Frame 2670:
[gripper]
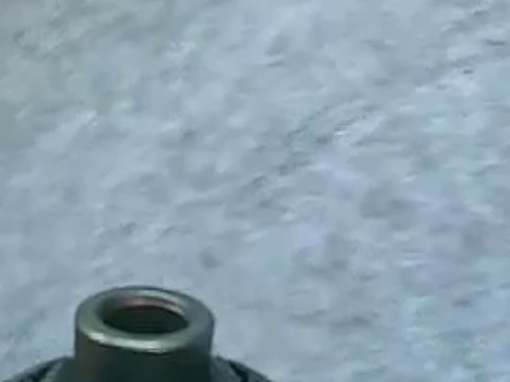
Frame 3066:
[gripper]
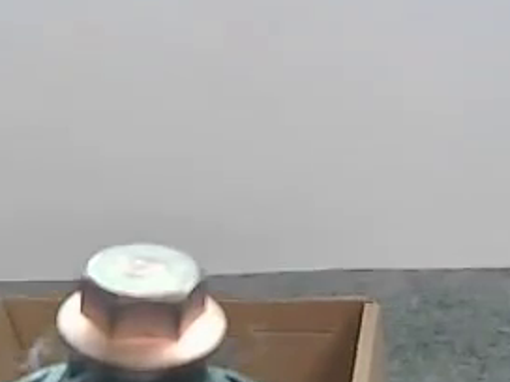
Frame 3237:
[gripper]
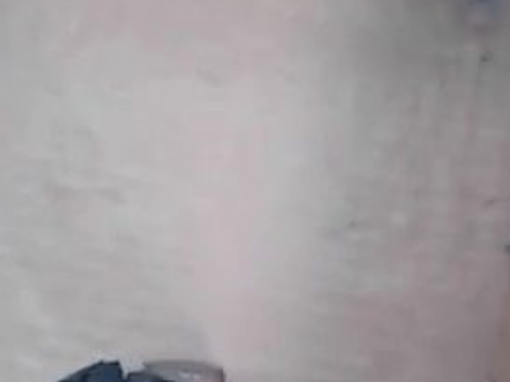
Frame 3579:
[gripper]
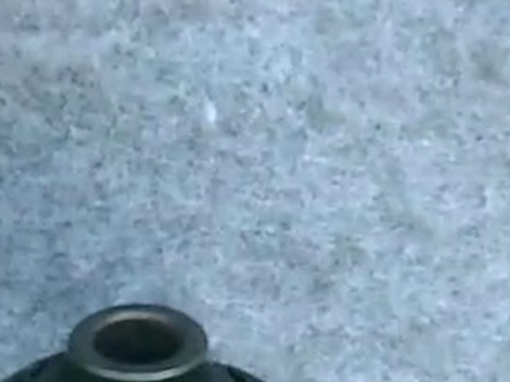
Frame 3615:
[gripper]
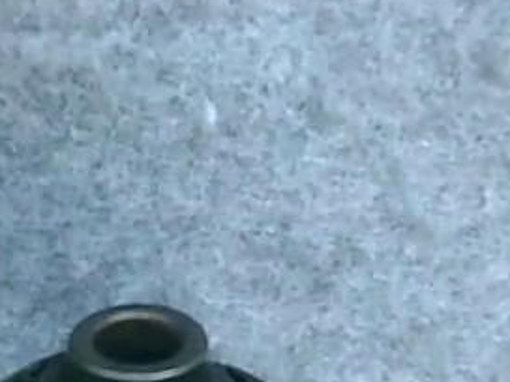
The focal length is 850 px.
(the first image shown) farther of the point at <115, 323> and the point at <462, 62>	the point at <462, 62>
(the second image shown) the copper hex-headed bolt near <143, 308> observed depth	105 mm
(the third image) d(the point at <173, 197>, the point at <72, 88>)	30 mm
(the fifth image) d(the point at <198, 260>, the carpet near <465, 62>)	51 mm
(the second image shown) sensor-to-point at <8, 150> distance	477 mm
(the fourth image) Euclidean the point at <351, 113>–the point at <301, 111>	8 mm
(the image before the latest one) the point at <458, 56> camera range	131 mm
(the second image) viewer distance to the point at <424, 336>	421 mm
